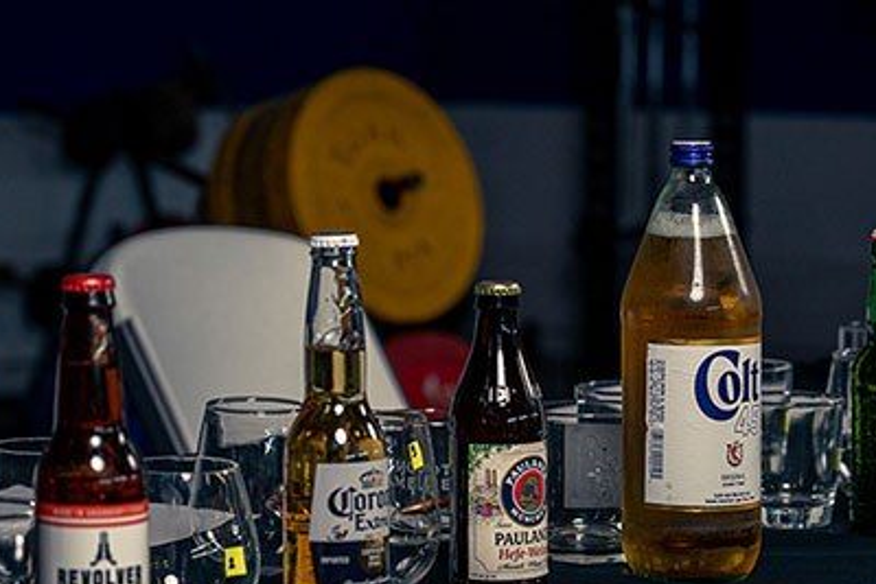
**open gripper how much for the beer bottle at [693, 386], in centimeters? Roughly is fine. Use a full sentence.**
The physical width of the beer bottle at [693, 386] comes out to 8 centimeters.

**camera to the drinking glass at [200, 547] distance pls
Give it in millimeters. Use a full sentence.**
The distance from the camera to the drinking glass at [200, 547] is 1934 millimeters.

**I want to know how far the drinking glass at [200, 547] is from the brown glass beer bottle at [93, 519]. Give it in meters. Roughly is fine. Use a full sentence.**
The straight-line distance between the drinking glass at [200, 547] and the brown glass beer bottle at [93, 519] is 0.18 meters.

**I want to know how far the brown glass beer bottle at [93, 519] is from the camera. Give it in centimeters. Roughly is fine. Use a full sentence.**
Seen from the camera, the brown glass beer bottle at [93, 519] lies at a depth of 176 centimeters.

